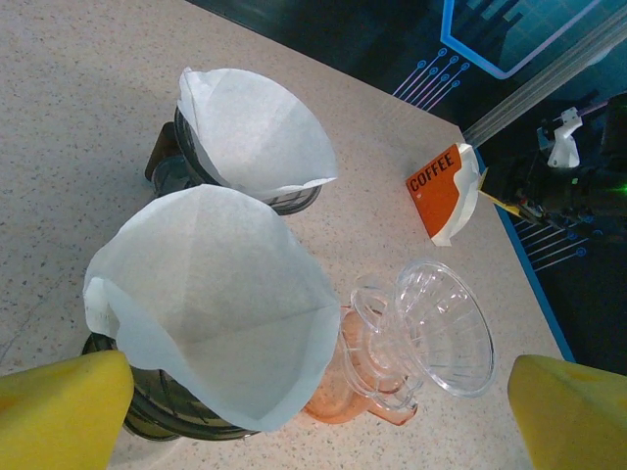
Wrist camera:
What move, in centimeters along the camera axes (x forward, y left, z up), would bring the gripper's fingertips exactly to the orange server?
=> (29.1, -2.4, -12.5)
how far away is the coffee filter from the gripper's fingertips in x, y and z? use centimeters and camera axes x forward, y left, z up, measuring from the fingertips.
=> (11.3, 5.7, 0.2)
